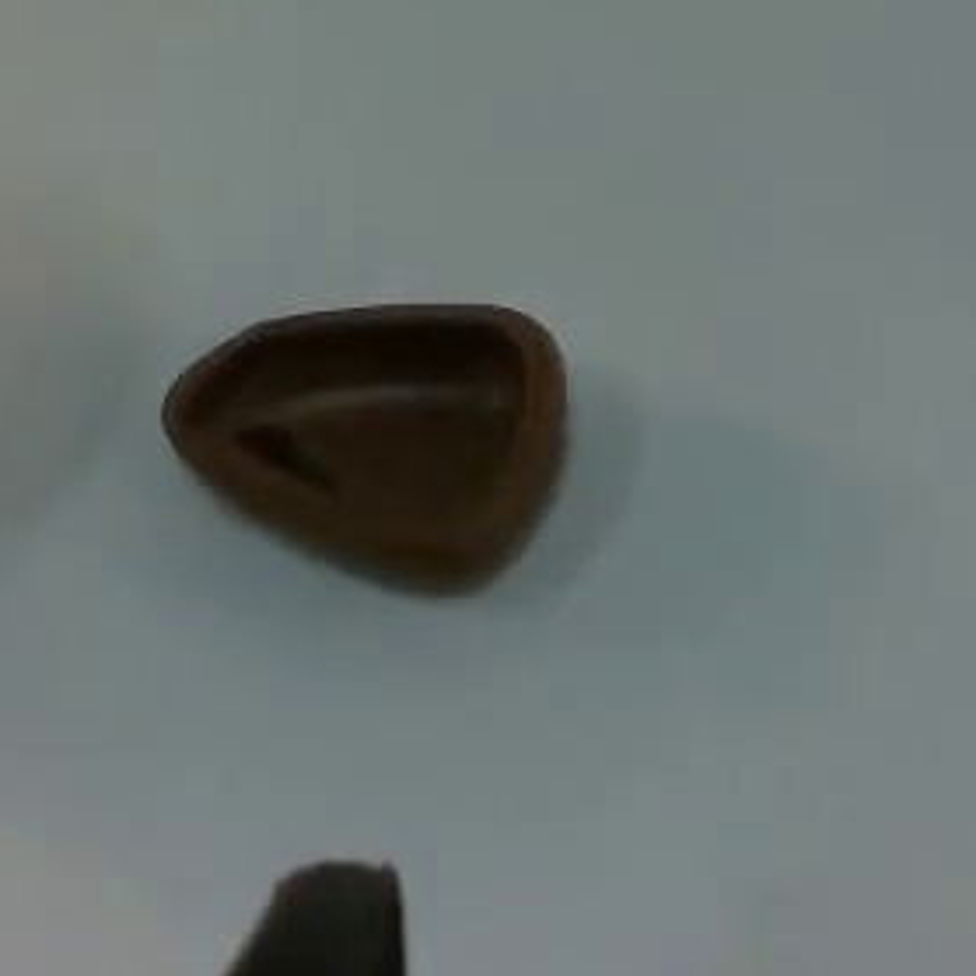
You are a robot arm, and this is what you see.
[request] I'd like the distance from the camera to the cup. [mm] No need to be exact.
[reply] Roughly 497 mm.
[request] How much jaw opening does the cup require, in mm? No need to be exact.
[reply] That'd be about 91 mm.
